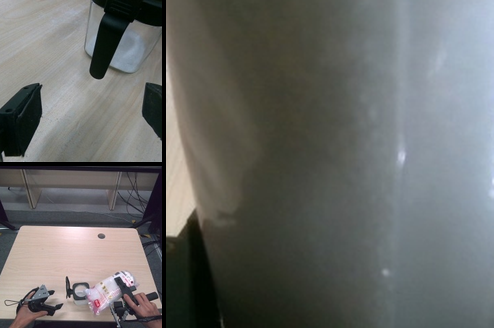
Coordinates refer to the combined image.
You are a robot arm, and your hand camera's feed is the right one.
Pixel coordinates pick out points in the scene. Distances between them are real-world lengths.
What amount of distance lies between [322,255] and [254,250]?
0.042ft

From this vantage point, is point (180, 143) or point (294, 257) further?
point (180, 143)

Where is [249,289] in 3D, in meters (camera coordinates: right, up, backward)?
(-0.015, -0.024, -0.065)

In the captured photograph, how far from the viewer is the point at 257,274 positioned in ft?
0.207

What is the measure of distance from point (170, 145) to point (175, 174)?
0.029m

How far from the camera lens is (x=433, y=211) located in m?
0.059

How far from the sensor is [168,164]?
0.259 meters

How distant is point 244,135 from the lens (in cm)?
5.6

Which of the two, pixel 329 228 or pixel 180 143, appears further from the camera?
pixel 180 143

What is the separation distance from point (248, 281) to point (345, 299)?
0.018m

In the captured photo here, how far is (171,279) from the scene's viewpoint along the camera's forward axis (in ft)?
0.212

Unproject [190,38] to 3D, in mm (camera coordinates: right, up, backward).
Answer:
(-22, 20, -56)

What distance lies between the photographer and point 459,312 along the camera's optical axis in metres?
0.064

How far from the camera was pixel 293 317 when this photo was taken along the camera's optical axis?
63 mm

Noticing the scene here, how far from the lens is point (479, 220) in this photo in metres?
0.061

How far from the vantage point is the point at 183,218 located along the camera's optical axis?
30.5 cm

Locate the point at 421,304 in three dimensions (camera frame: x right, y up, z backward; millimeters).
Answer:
(16, -24, -62)

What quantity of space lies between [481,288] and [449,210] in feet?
0.057

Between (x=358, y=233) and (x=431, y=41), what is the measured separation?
3.1 cm
